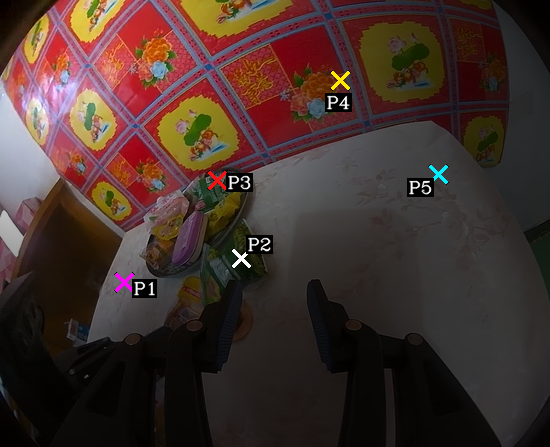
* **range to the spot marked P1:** 11.1 in
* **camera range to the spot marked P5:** 5.5 in
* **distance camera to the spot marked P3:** 10.1 in
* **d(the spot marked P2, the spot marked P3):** 5.5 in
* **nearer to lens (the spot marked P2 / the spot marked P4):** the spot marked P2
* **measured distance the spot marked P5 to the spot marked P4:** 5.9 in
